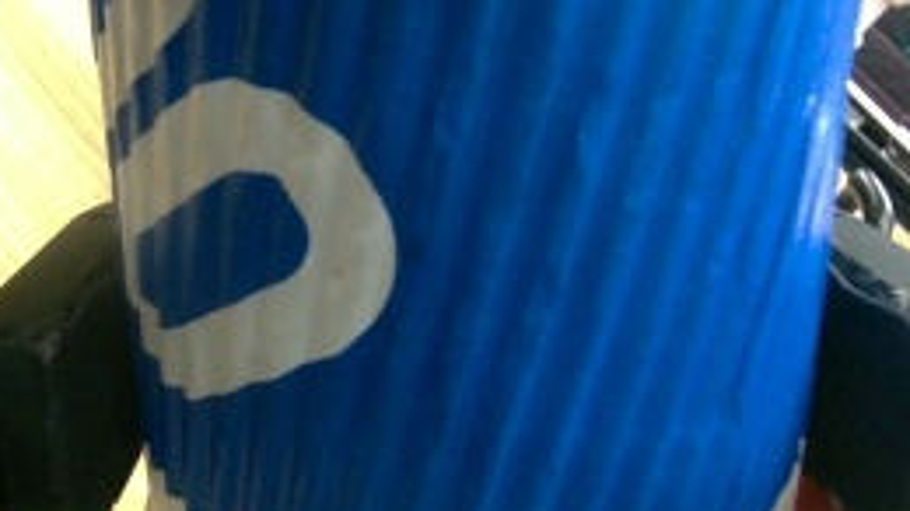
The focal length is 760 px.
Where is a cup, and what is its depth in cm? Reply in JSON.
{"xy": [474, 211], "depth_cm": 4.7}
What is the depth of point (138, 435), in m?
0.080
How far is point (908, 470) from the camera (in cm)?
6.5
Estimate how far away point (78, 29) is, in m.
0.253
